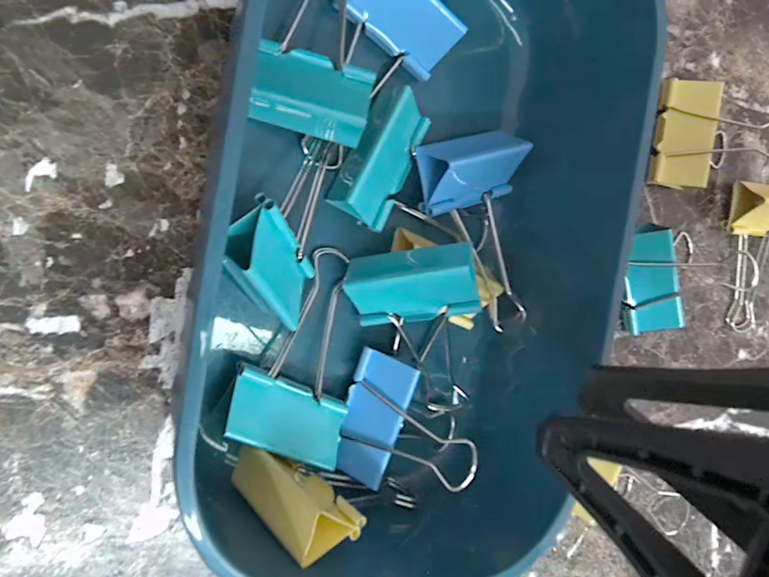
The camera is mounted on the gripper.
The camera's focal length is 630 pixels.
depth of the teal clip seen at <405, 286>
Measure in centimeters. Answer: Maybe 25cm.
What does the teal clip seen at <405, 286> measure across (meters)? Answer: About 0.03m, judging by the image.
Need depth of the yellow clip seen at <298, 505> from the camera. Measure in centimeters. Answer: Estimated at 22cm.
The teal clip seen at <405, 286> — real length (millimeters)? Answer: It comes to about 51mm.
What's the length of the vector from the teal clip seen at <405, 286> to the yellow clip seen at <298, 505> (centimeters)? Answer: I'd say 9cm.
